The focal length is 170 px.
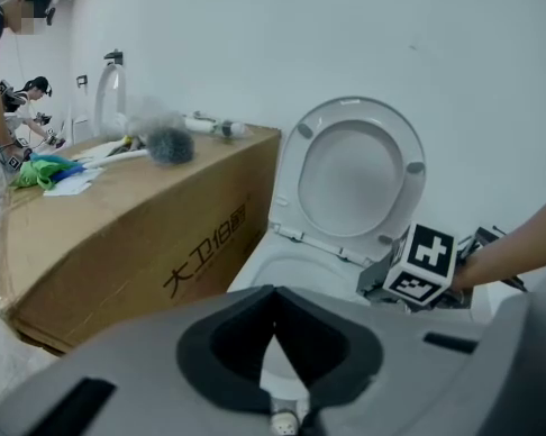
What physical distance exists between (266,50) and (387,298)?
2.626ft

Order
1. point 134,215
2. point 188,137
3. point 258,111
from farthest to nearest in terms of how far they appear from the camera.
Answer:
point 258,111
point 188,137
point 134,215

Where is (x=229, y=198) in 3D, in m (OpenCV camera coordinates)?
(-0.119, -0.053, 0.456)

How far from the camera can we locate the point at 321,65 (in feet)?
1.371

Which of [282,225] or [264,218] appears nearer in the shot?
[282,225]

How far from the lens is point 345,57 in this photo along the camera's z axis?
0.376 metres

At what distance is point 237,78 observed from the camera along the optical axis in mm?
541

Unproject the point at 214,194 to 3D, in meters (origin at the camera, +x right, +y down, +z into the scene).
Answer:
(-0.139, -0.053, 0.384)

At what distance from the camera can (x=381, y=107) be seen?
0.276m

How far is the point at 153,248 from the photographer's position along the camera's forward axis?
266mm

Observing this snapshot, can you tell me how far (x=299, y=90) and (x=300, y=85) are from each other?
0.053 feet

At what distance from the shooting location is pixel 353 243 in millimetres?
454

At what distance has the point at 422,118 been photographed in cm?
38.0

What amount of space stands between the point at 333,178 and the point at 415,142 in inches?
8.20

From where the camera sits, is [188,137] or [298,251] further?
[298,251]

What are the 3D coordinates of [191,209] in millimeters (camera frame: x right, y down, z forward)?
(-167, -15, 329)

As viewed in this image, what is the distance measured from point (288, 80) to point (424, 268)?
65.0cm

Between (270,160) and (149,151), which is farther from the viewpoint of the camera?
(270,160)

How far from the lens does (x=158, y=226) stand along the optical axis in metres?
0.263

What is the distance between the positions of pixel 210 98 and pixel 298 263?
781 millimetres

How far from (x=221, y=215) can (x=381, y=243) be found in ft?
1.441

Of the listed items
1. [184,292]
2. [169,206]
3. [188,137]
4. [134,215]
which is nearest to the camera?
[134,215]

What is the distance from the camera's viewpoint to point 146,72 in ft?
2.179
